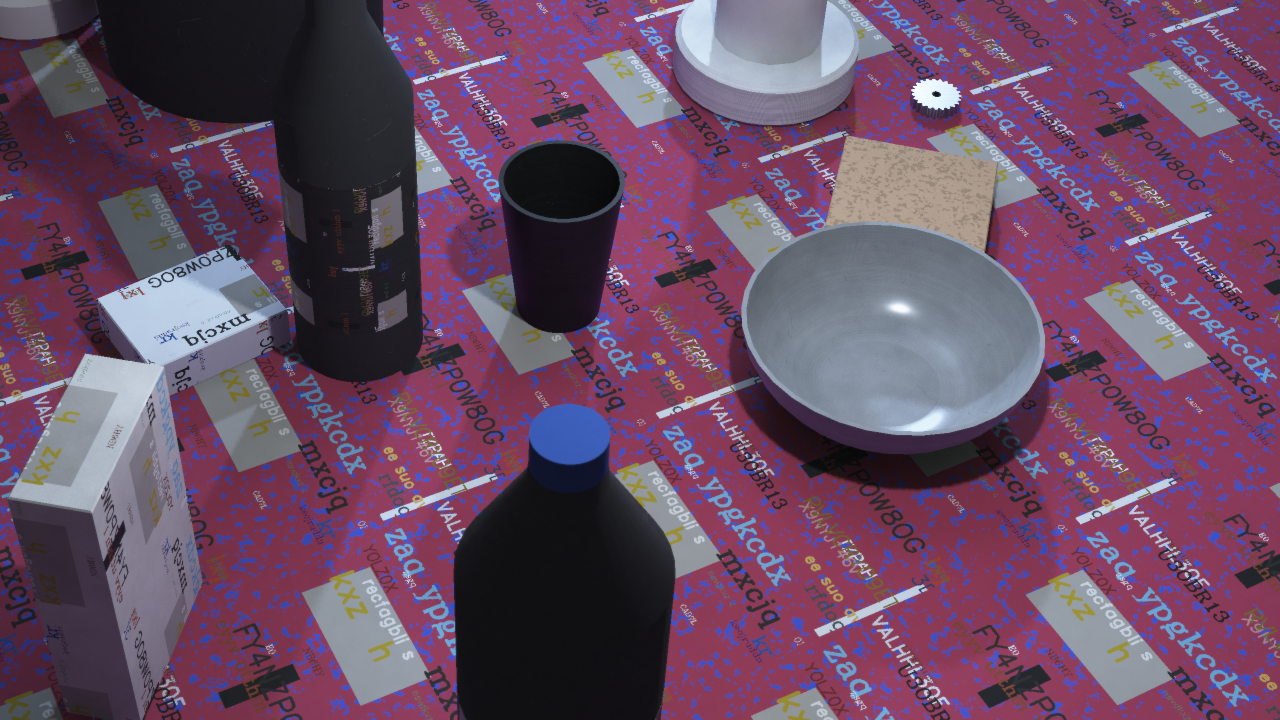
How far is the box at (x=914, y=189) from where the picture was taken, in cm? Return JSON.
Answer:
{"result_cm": 127}
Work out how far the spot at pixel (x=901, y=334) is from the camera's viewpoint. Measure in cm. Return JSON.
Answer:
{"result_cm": 120}
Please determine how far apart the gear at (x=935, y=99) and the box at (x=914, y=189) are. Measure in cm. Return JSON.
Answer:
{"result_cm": 12}
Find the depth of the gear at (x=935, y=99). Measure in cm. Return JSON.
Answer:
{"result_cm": 136}
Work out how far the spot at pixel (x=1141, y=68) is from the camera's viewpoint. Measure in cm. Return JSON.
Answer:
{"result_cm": 141}
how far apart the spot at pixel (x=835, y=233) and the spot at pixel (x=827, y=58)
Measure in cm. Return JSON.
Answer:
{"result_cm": 20}
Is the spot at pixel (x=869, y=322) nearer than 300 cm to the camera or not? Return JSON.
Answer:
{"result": true}
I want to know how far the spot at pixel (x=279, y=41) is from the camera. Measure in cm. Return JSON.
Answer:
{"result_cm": 128}
